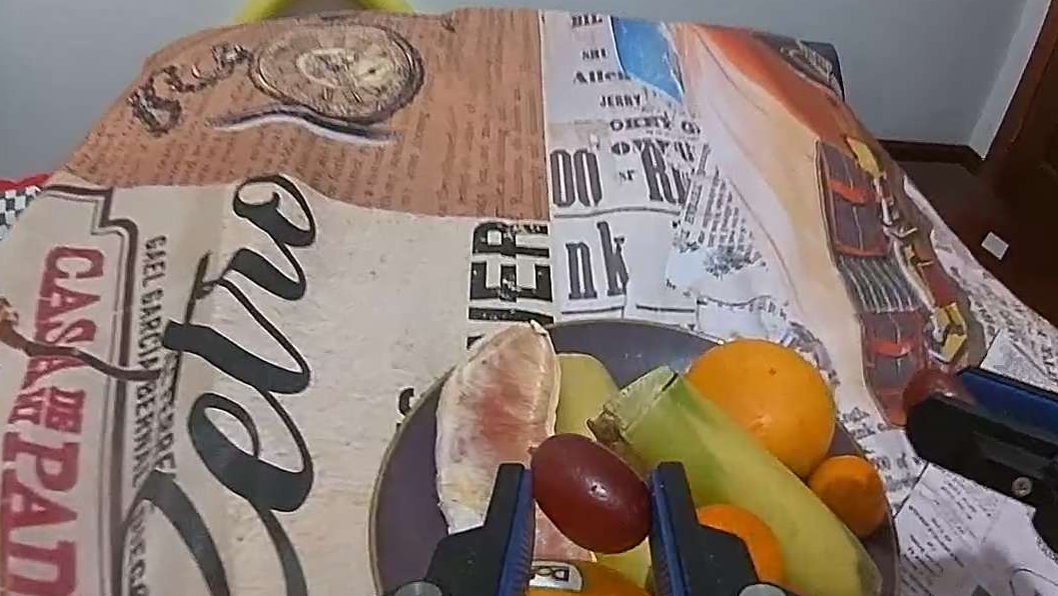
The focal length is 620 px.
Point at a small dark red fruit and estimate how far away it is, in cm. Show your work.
Location: (586, 491)
Opposite edges: (540, 444), (639, 543)
Apparent size = sqrt((639 - 540)^2 + (543 - 444)^2) = 140 px
Actual size ≈ 2.8 cm
Distance = focal length * actual size / apparent size = 620 * 2.8 / 140 = 12.4 cm
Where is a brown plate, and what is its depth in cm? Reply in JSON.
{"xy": [404, 522], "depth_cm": 19.1}
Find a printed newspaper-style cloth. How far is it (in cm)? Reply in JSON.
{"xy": [137, 441], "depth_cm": 20.0}
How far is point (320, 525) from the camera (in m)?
0.195
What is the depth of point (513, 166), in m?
0.371
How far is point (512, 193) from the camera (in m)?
0.353
